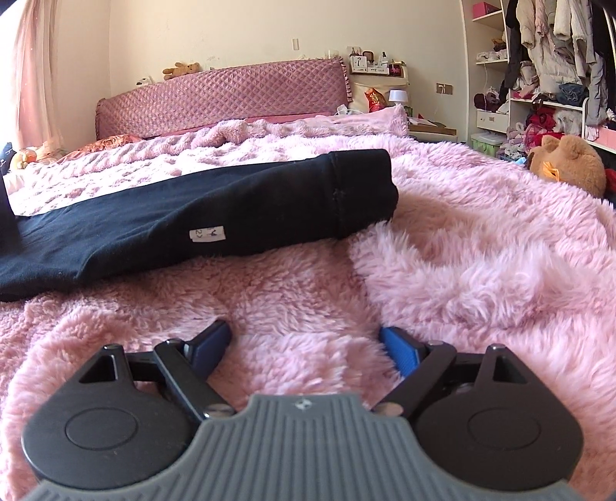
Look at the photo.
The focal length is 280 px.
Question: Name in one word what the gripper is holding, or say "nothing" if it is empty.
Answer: Nothing

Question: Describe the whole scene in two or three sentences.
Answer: A dark garment with a small pale tag lies on a fluffy pink blanket covering a bed with a pink quilted headboard. Behind it are cream walls, a bedside area with various small items, and open shelves with hanging clothes on the right. A black and grey gripper with two fingers is visible at the bottom.

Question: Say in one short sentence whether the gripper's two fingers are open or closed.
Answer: The gripper's fingers are open.

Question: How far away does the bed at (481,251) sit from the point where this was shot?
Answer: Around 14.4 cm.

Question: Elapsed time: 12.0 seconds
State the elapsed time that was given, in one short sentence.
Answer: The elapsed time is 12.0 seconds.

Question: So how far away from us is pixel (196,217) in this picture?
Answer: Around 15.9 cm.

